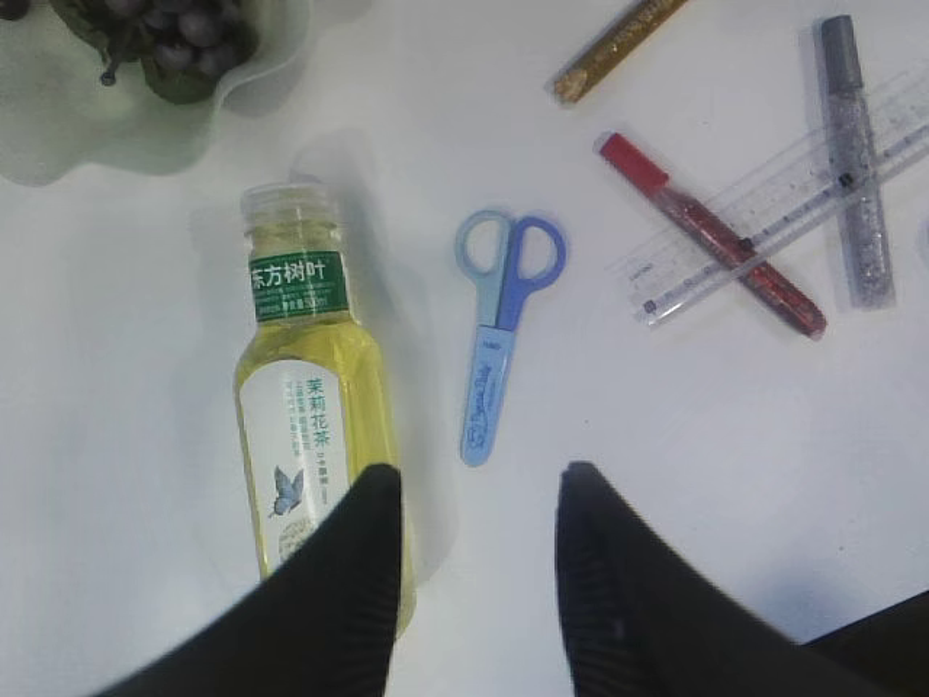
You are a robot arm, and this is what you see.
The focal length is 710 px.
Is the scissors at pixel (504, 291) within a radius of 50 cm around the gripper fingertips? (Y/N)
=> Y
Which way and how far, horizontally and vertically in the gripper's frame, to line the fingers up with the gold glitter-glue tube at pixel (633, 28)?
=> 7 cm to the right and 8 cm up
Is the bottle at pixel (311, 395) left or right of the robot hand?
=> Left
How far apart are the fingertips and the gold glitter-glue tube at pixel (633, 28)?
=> 28 cm
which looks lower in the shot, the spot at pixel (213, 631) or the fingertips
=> The spot at pixel (213, 631)
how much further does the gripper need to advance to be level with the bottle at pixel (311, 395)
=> 17 cm
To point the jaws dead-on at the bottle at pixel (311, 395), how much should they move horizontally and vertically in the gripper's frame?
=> 7 cm to the left and 6 cm down
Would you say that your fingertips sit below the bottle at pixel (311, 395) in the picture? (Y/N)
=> Y
